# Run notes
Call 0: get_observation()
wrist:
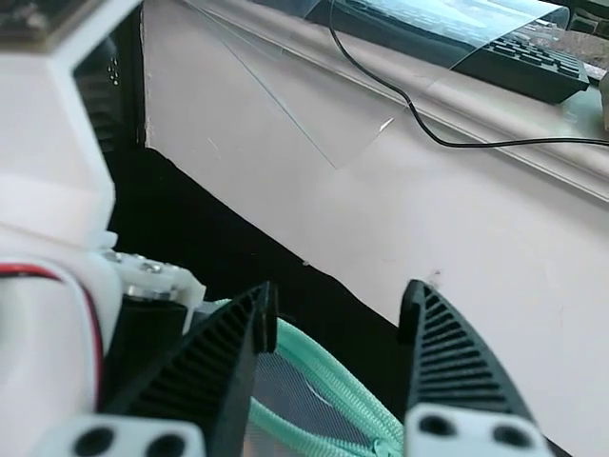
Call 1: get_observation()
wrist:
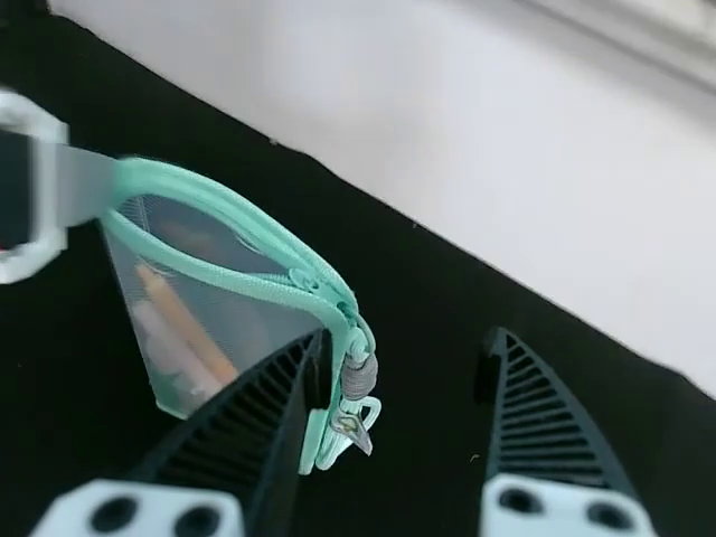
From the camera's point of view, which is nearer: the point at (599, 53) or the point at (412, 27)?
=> The point at (599, 53).
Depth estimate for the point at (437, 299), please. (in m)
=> 0.459 metres.
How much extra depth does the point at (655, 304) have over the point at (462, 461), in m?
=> 0.068 metres.
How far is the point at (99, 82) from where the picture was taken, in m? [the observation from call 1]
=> 0.568 metres.
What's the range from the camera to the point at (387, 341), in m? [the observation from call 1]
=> 0.424 metres.
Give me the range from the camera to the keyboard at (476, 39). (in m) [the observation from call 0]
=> 0.354 metres.
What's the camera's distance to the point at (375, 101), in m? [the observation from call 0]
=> 0.385 metres.
